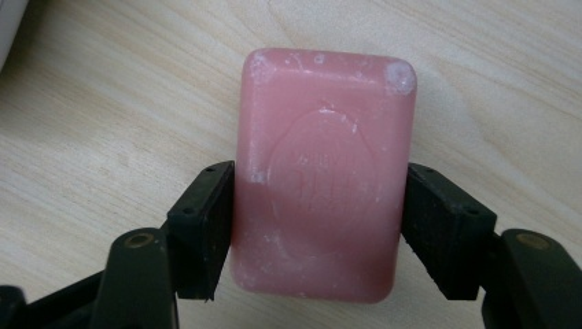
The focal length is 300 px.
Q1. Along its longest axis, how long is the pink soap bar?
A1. My estimate is 70mm.

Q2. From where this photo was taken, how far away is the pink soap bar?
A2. Somewhere near 80mm.

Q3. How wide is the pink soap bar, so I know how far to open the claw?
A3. That'd be about 48mm.

